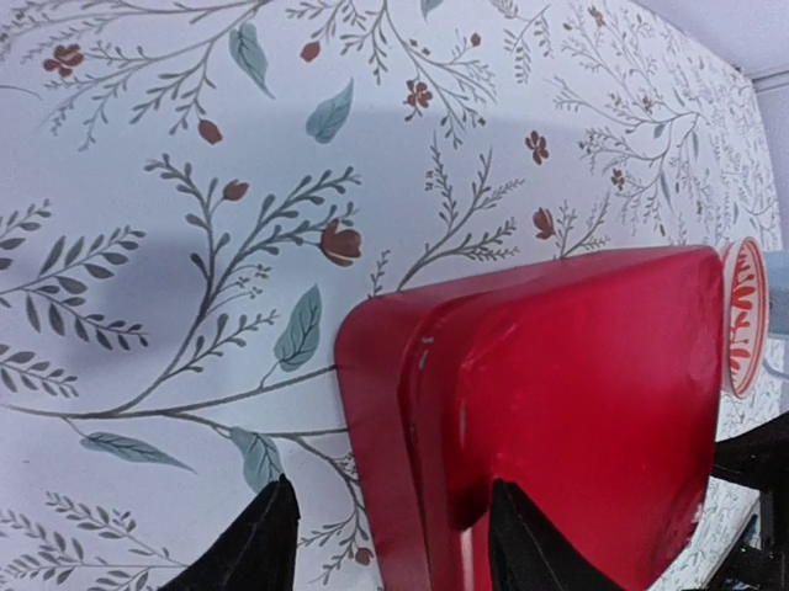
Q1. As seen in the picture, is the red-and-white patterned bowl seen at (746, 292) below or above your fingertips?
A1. In the picture, the red-and-white patterned bowl seen at (746, 292) is above the fingertips.

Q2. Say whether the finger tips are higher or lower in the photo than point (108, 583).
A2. The finger tips are higher in the photo.

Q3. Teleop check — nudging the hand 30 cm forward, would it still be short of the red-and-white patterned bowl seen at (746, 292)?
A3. no

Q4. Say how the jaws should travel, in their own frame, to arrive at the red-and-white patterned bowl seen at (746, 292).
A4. It's 0.284 m to the right, 0.024 m down and 0.167 m forward.

